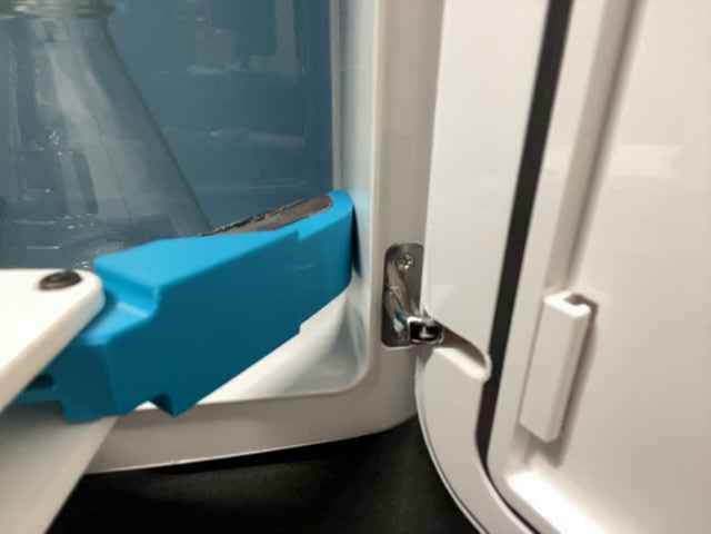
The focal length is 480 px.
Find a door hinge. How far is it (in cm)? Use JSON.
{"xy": [404, 309], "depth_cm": 13.8}
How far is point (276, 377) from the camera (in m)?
0.165
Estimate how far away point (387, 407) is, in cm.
16.4
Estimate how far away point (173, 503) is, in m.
0.153
